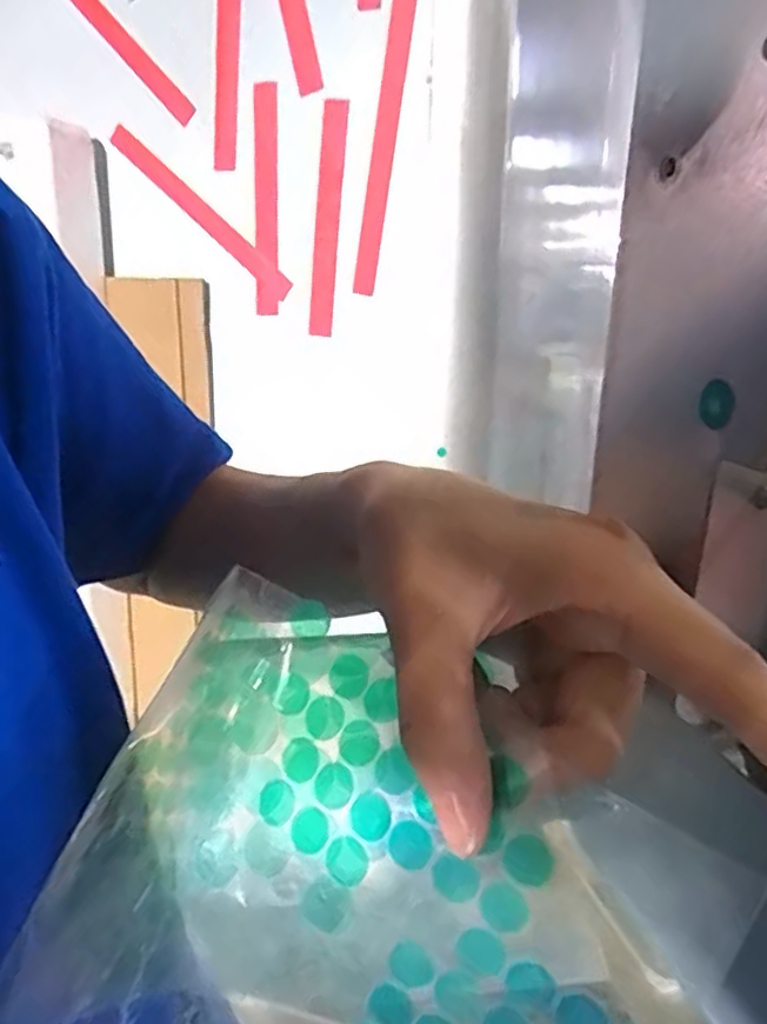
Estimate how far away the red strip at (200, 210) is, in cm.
94.9
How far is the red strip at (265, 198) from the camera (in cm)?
91.3
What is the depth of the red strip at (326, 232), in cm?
89.1
